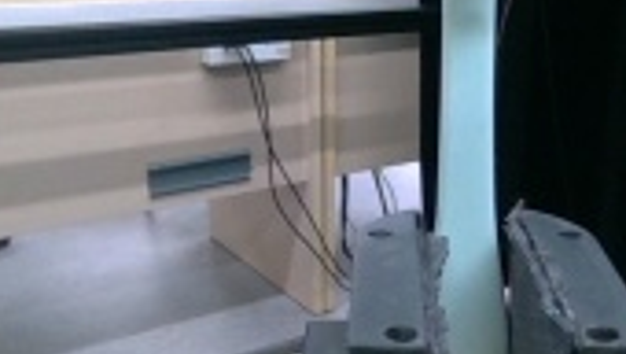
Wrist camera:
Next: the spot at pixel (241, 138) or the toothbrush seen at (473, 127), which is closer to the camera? toothbrush seen at (473, 127)
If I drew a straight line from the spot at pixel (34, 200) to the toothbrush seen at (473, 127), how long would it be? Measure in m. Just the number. 1.49
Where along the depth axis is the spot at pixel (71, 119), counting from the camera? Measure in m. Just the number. 1.49
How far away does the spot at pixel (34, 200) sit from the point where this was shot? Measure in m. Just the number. 1.50
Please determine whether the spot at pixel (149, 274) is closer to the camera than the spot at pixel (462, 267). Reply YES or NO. NO
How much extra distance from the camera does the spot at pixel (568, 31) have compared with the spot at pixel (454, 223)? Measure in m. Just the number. 1.39
